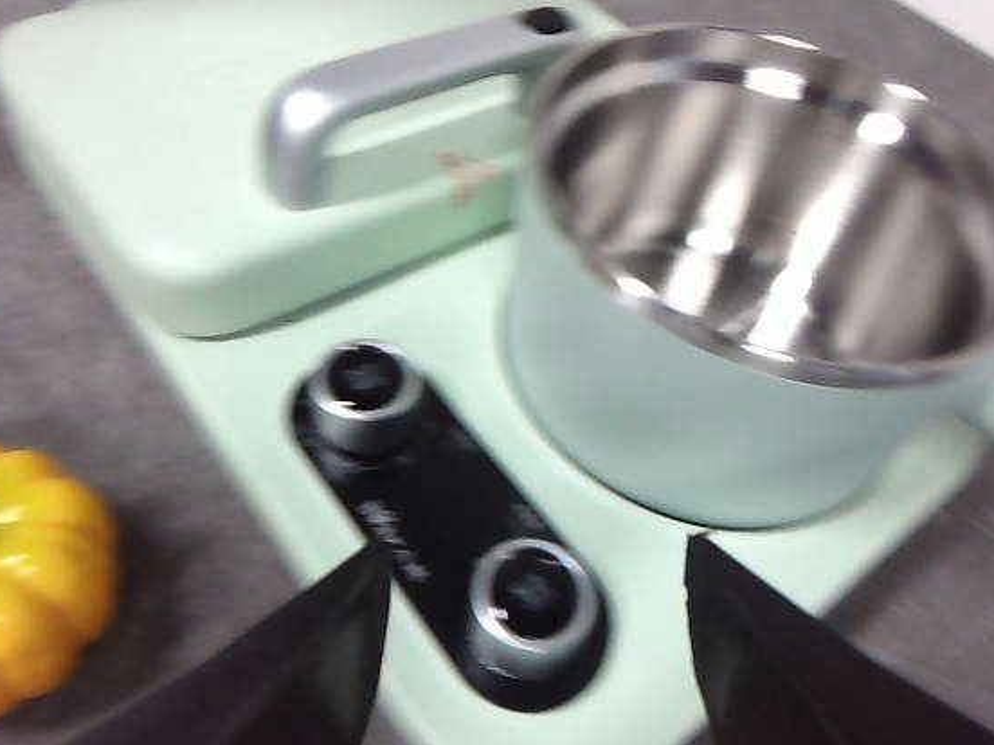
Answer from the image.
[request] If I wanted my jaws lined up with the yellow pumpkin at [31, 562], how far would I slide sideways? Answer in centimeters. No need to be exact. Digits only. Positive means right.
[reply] -15
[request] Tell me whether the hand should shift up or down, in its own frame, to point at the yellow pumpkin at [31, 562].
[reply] down
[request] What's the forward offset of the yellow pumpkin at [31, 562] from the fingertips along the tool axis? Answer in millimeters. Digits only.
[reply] 95
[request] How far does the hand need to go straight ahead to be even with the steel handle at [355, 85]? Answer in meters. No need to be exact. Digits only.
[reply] 0.18
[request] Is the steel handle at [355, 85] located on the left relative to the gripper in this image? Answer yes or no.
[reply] Yes.
